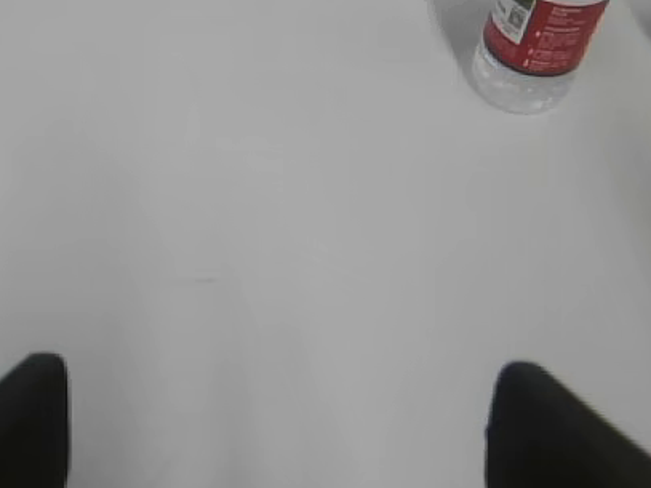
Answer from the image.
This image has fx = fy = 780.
The surface at (133, 68) nearer to the lens than the surface at (266, 242)? Write 1 for yes and 0 for no. 0
Camera distance of the surface at (277, 341)? No need to be exact. Reply in plain English. 38 centimeters from the camera.
Quick check: how far is the surface at (266, 242) from the surface at (303, 482)? No need to be exact. Reply in plain English. About 13 centimeters, straight-line.
Which one's further back, the surface at (474, 434) or the surface at (458, 80)? Reply in plain English. The surface at (458, 80) sits farther back.
At what distance from the camera does the surface at (95, 348) appear? No need to be exact. Reply in plain English. 37 centimeters or so.
distance camera the surface at (303, 482)
No need to be exact. Reply in plain English. It's about 34 centimeters away.
Tell me how far it is between the surface at (133, 68) and the surface at (458, 80). No need to be exact. Reply in plain English. Close to 21 centimeters.
